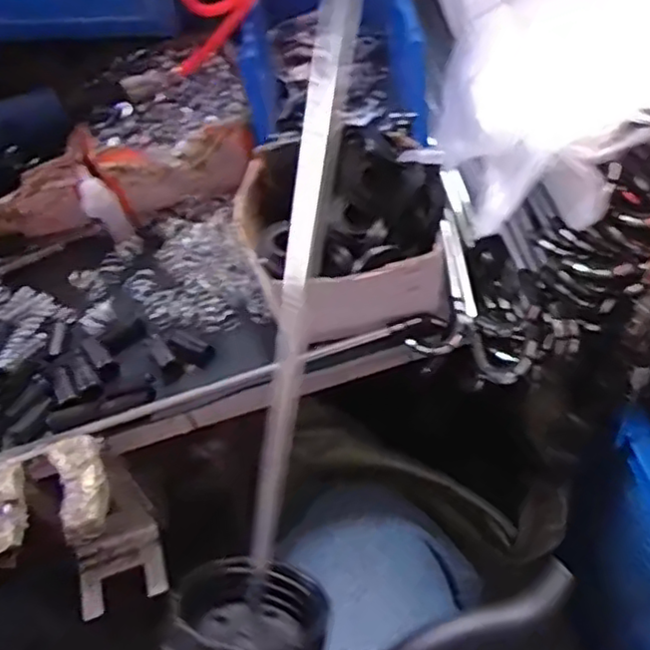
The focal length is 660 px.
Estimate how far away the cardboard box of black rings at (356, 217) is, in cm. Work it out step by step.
Endpoints: (232, 212), (442, 212)
Physical span: about 16.0 cm
Apparent span = 442 - 232 = 210 px
Depth = focal length * physical span / apparent span = 660 * 16.0 / 210 = 50.3 cm
